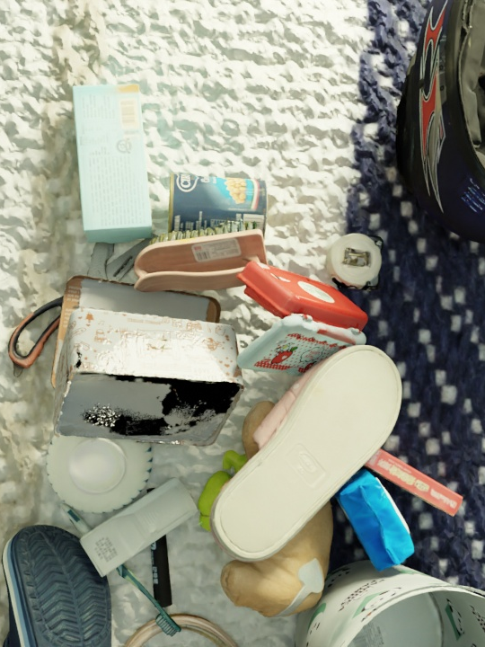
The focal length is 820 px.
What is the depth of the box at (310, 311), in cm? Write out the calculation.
Opposite edges: (249, 345), (363, 344)
Real size across the line of sight ≈ 12.4 cm
Size in the image = √((363 − 249)² + (345 − 344)²) = 114 px
Depth = focal length × real size / size in the image = 820 × 12.4 / 114 = 89.2 cm
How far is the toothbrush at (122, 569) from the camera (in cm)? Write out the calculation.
Opposite edges: (63, 504), (176, 634)
Real size across the line of sight ≈ 19.0 cm
Size in the image = √((176 − 63)² + (634 − 504)²) = 172 px
Depth = focal length × real size / size in the image = 820 × 19.0 / 172 = 90.6 cm
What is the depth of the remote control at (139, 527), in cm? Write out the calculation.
Opposite edges: (89, 558), (190, 491)
Real size across the line of sight ≈ 13.3 cm
Size in the image = √((190 − 89)² + (558 − 491)²) = 121 px
Depth = focal length × real size / size in the image = 820 × 13.3 / 121 = 90.1 cm
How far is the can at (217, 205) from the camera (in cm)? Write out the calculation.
Opposite edges: (169, 201), (266, 201)
Real size across the line of sight ≈ 11.1 cm
Size in the image = 266 − 169 = 97 px
Depth = focal length × real size / size in the image = 820 × 11.1 / 97 = 93.8 cm
